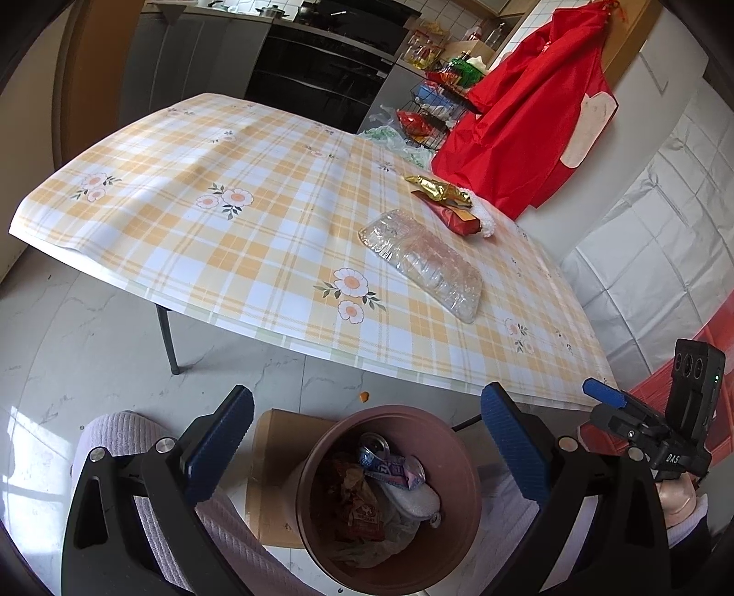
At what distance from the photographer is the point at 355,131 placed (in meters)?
1.781

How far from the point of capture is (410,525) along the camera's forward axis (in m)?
0.300

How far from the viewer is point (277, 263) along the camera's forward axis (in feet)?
0.857

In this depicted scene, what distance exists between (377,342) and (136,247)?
249mm

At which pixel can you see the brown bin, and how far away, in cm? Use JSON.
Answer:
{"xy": [390, 495], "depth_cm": 32.7}

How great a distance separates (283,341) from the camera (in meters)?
0.223

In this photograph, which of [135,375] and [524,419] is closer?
[524,419]

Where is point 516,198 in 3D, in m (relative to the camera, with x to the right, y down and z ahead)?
(0.438, -0.308, 0.692)

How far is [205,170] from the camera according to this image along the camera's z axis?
0.972ft

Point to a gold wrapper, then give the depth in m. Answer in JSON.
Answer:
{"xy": [438, 189], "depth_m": 0.487}

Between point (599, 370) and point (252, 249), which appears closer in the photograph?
point (252, 249)

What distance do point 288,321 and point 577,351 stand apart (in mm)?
586

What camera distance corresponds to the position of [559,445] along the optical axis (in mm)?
62

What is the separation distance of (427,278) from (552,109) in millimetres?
641

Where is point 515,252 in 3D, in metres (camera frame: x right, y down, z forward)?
(0.367, -0.126, 0.610)

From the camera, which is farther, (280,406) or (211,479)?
(280,406)

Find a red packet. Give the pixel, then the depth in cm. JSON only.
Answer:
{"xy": [457, 216], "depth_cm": 47.2}

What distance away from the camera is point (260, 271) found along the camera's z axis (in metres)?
0.247

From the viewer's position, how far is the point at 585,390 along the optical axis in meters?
0.224

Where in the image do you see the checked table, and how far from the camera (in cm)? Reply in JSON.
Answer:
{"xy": [193, 229], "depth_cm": 23.6}

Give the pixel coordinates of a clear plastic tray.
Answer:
(422, 264)

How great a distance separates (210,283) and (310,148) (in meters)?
0.363
